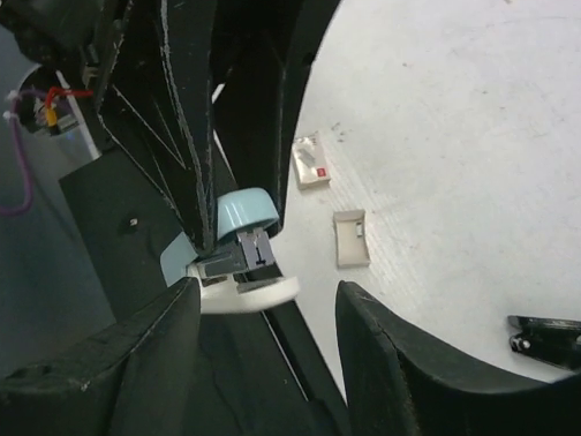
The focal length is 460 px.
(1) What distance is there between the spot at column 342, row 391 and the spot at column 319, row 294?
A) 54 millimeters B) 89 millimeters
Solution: B
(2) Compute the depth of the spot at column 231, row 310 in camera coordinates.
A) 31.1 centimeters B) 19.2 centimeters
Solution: B
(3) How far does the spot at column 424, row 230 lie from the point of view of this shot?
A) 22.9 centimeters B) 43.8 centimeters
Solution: B
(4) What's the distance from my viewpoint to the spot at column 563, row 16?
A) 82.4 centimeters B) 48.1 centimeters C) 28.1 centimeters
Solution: B
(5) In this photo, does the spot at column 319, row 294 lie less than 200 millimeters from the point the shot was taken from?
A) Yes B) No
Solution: B
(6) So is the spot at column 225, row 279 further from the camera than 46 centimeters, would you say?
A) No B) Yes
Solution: A
